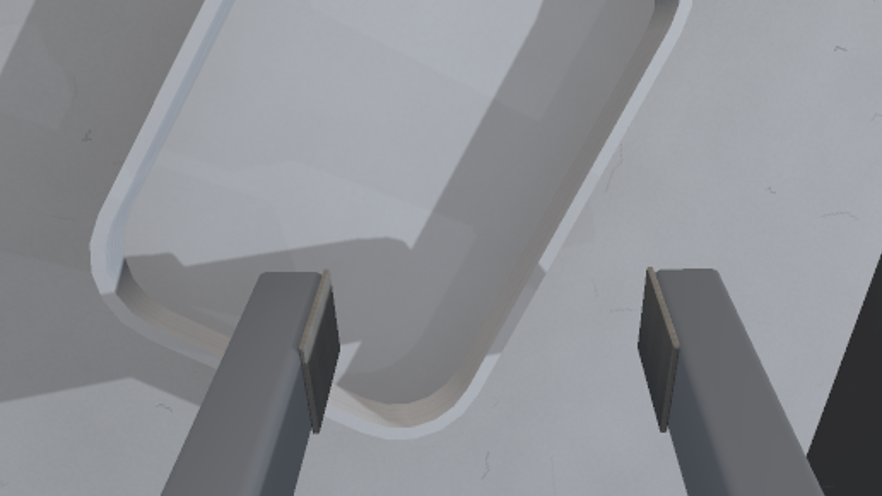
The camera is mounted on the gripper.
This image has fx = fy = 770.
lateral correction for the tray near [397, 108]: Left.
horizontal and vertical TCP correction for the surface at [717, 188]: Right: 2.2in, up: 0.3in.
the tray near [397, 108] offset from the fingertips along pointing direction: 1.1in.
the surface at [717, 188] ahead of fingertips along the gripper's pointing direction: 1.5in.
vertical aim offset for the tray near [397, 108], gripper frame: Up: 1.3in.
